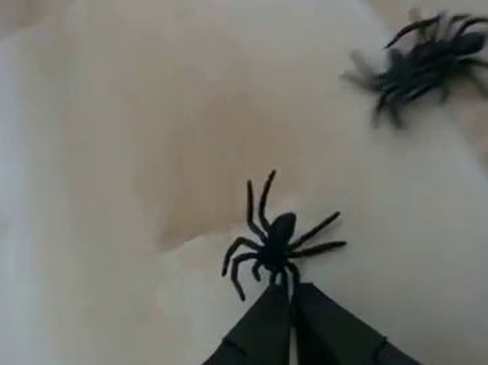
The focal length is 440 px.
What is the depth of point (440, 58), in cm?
12.1
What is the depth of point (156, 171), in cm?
13.4
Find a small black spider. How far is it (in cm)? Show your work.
Position in the image: (441, 59)
Opposite edges: (359, 86), (486, 43)
Span in pixels = sqrt((486 - 359)^2 + (86 - 43)^2) = 134 px
Actual span ≈ 3.6 cm
Distance = focal length * actual span / span in pixels = 440 * 3.6 / 134 = 11.8 cm
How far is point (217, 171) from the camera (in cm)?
12.8
